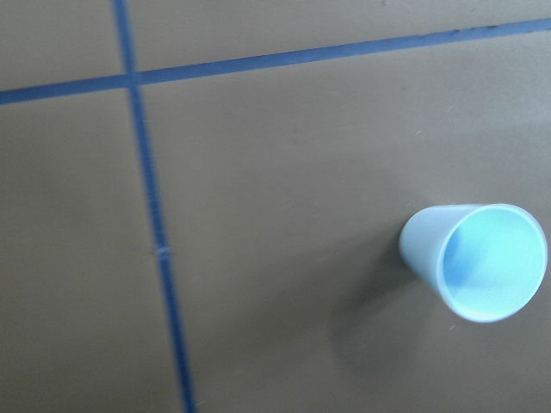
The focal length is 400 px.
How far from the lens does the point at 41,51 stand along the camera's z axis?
0.308 meters

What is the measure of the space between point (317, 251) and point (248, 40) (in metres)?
0.184

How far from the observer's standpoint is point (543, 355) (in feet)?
1.233

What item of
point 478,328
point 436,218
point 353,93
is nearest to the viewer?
point 436,218

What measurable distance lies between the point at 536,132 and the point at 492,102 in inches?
1.99

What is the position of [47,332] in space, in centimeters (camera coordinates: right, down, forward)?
(-18.5, 10.0, 32.3)

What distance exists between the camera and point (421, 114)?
13.61 inches

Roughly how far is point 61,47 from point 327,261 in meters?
0.274

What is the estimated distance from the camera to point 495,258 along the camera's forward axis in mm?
321

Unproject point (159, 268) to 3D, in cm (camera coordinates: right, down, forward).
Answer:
(-9.6, 4.9, 33.0)

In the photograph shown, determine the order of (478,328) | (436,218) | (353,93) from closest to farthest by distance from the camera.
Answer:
(436,218) < (353,93) < (478,328)

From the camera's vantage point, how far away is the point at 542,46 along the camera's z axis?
1.157 feet

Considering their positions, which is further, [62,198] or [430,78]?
[430,78]

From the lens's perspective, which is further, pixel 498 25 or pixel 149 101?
pixel 498 25

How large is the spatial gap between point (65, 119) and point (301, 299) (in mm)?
241

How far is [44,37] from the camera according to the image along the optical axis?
1.010 feet

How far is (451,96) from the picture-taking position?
34.7 cm

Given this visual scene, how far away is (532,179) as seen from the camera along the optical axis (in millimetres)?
361

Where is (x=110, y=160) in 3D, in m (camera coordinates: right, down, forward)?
(-0.132, -0.039, 0.319)

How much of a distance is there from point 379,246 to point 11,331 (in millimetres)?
311

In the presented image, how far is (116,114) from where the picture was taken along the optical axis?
0.317 metres

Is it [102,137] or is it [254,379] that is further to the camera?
[254,379]

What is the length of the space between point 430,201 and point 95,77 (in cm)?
29.7
